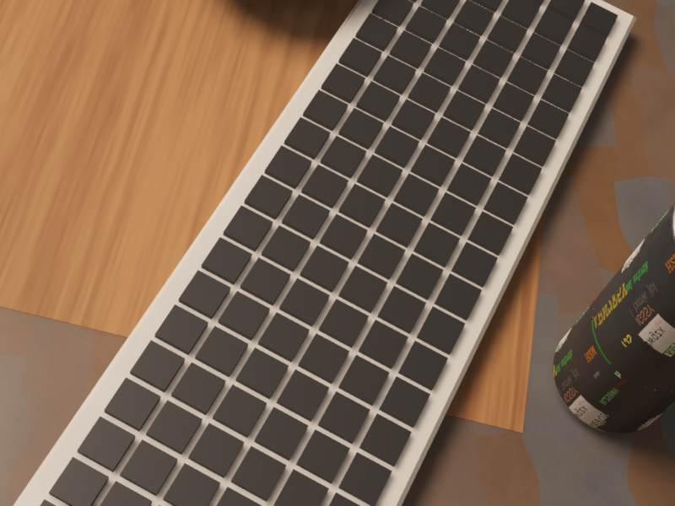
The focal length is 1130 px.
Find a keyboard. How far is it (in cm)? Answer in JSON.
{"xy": [346, 266], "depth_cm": 49.4}
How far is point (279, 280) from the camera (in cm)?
48.5
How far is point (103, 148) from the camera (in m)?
0.52
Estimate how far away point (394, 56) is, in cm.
55.8
